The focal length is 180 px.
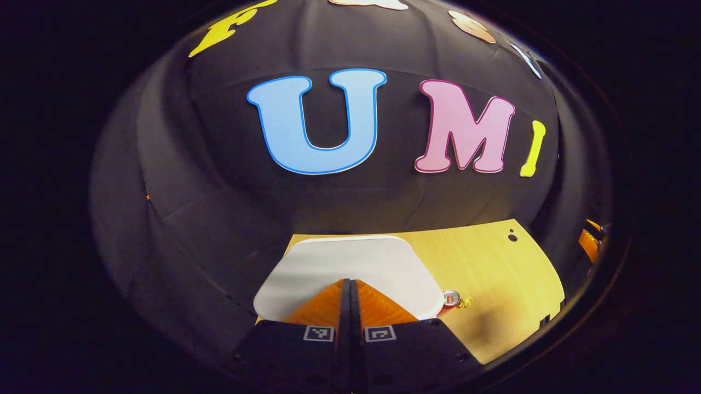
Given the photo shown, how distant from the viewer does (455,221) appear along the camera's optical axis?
2.061 ft

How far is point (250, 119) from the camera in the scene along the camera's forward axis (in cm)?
35.7

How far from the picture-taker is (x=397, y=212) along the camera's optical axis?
0.593 meters

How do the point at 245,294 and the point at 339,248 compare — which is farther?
the point at 245,294

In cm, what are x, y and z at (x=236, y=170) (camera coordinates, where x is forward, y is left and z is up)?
(45.2, 35.2, 10.9)

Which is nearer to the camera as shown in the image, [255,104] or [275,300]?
[275,300]

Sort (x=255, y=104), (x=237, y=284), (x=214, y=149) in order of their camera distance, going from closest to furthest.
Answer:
1. (x=255, y=104)
2. (x=214, y=149)
3. (x=237, y=284)

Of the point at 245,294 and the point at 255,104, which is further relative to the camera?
the point at 245,294

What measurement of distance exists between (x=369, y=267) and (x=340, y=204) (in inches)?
14.21

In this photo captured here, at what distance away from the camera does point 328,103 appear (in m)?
0.348

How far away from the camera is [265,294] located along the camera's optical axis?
16.0 cm

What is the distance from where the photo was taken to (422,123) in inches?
14.86

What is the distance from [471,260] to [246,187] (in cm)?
84.5

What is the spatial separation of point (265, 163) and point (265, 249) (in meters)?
0.469

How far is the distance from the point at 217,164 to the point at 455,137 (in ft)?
2.363

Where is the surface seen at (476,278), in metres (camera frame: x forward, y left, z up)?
(0.424, -0.428, -0.298)

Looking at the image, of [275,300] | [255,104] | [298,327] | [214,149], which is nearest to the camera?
[298,327]

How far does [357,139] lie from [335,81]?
176 millimetres

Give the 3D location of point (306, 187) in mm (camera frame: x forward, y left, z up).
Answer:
(513, 131, 48)

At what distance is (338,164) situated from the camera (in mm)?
452

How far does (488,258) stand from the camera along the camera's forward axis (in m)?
0.486

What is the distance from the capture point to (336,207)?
57.0cm

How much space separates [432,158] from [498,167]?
28.8 centimetres
